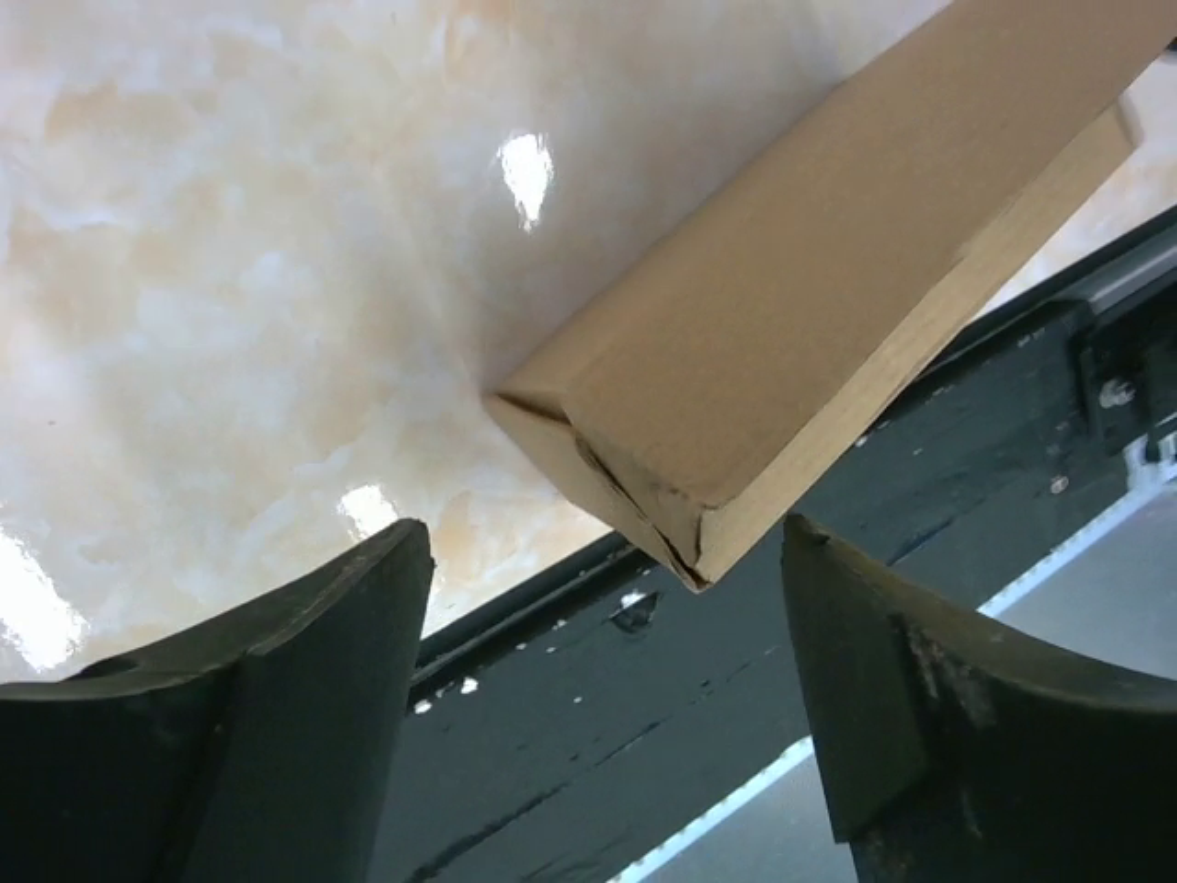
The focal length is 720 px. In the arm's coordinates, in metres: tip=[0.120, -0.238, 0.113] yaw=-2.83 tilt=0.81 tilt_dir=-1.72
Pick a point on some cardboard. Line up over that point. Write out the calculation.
Cardboard: pixel (701, 394)
Spot straight below the gripper: (477, 455)
Gap right in the image ≈ 0.022 m
Gap up in the image ≈ 0.029 m
Image right, in the arm's axes = (cos(yaw), sin(yaw)) = (cos(-2.83), sin(-2.83)) = (-0.952, -0.307)
Image up, in the arm's axes = (-sin(yaw), cos(yaw)) = (0.307, -0.952)
Move = gap right * image right + gap up * image up = 0.022 * (-0.952, -0.307) + 0.029 * (0.307, -0.952) = (-0.012, -0.034) m
New position = tip + move = (0.120, -0.238) + (-0.012, -0.034) = (0.108, -0.272) m
Length of the move = sqrt((-0.012)^2 + (-0.034)^2) = 0.036 m
Lined up before the move (within 0.02 m)? 0.036 >= 0.02, so no
